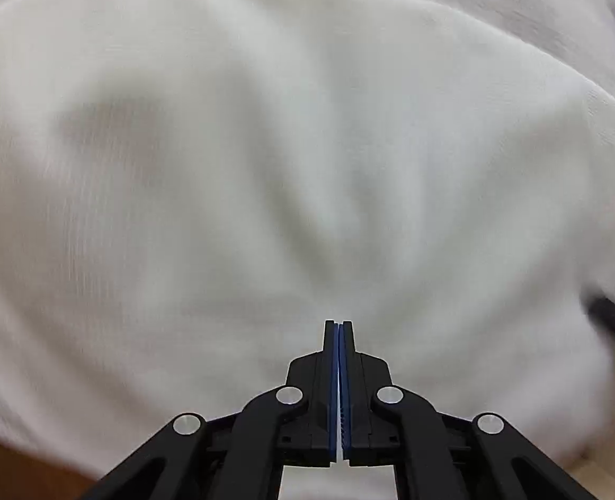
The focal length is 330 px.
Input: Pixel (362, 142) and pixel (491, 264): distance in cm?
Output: 13.3 centimeters
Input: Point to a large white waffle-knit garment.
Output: (282, 162)
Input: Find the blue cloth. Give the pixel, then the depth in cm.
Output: not found
